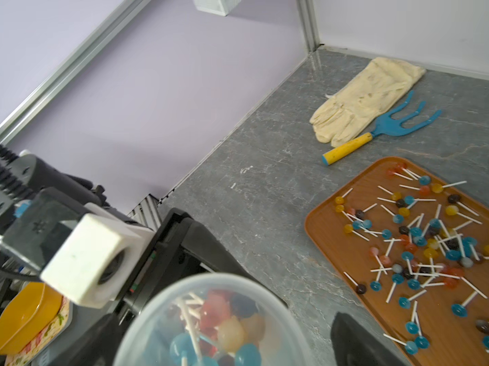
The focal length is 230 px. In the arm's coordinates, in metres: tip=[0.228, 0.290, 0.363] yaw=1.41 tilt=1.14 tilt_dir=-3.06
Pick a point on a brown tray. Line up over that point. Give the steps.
Brown tray: pixel (455, 353)
Going straight down, the gripper lands at: (225, 329)
Offset right in the image ≈ 0.144 m
Offset up in the image ≈ 0.007 m, ignoring height (the point only appears below the landing spot because of the viewpoint)
Image right, in the arm's axes = (cos(yaw), sin(yaw)) = (cos(1.41), sin(1.41)) = (0.160, 0.987)
Image up, in the arm's axes = (-sin(yaw), cos(yaw)) = (-0.987, 0.160)
Move = offset right × image right + offset up × image up = 0.144 × (0.160, 0.987) + 0.007 × (-0.987, 0.160) = (0.016, 0.143) m
Target = tip + move = (0.228, 0.290) + (0.016, 0.143) = (0.244, 0.433) m
Distance to move = √(0.016² + 0.143²) = 0.144 m
Lined up to begin with (within 0.02 m)? 0.144 ≥ 0.02, so no
